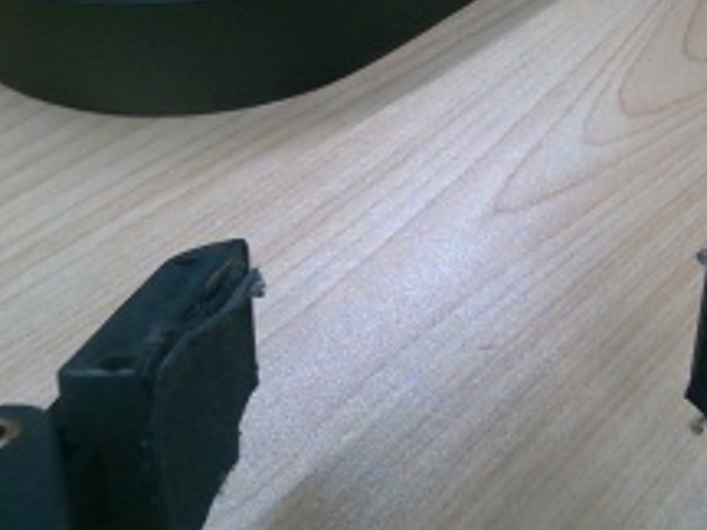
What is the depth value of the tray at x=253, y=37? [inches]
6.2
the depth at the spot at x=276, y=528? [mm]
116
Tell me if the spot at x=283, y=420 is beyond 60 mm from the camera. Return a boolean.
True
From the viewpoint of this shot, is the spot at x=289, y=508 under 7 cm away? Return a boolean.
False
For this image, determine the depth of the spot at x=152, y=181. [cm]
16.0
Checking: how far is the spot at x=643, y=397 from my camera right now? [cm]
12.6
